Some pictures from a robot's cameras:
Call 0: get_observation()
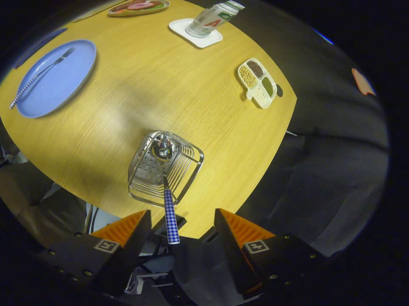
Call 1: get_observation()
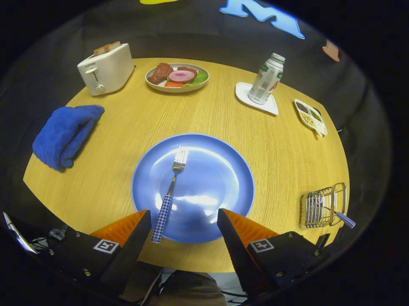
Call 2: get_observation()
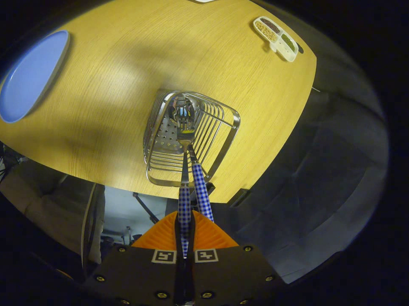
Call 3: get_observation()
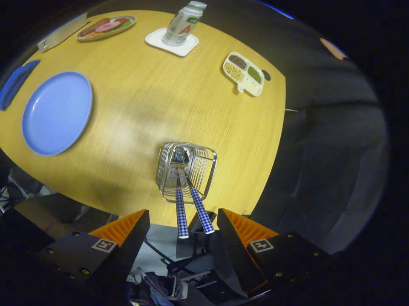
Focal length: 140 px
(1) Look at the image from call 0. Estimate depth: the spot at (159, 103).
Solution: around 9.4 inches
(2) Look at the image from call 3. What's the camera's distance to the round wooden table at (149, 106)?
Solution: around 10.4 inches
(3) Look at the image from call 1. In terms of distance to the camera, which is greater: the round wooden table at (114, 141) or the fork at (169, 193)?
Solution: the round wooden table
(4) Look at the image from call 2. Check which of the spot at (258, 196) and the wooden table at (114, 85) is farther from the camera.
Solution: the spot at (258, 196)
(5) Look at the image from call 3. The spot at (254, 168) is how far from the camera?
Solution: around 15.5 inches
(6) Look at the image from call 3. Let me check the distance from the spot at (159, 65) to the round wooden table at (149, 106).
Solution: around 5.3 inches
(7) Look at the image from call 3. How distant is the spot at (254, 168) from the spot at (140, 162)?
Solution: around 12.3 inches
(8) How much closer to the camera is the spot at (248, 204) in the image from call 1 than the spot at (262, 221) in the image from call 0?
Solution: 14.6 inches
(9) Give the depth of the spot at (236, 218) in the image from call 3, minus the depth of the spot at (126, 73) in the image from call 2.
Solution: -1.1 inches
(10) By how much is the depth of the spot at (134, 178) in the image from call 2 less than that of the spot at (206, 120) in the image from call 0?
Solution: 2.3 inches
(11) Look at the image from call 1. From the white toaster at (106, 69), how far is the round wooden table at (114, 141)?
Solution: around 9.8 inches
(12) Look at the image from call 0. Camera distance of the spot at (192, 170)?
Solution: around 11.4 inches
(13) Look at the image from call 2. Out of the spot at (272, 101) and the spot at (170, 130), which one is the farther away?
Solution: the spot at (272, 101)
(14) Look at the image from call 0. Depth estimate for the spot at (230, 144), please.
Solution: around 13.1 inches
